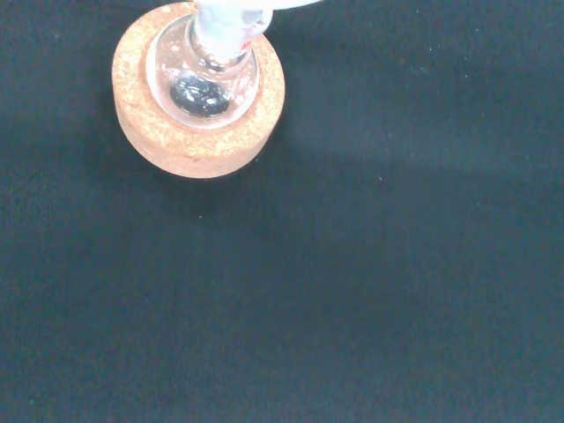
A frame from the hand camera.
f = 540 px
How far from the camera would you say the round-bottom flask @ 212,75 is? 23.1cm.
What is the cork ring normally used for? It is normally used to hold a round-bottomed flask upright so it doesn't roll or tip over.
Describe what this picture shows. A clear, rounded glass vessel sits in a cork ring on a dark surface that is otherwise mostly empty, with something whitish partly covering its top at the edge of the picture.
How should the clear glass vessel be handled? Grip it gently and keep it upright, since glass can break if it is squeezed too hard or knocked.
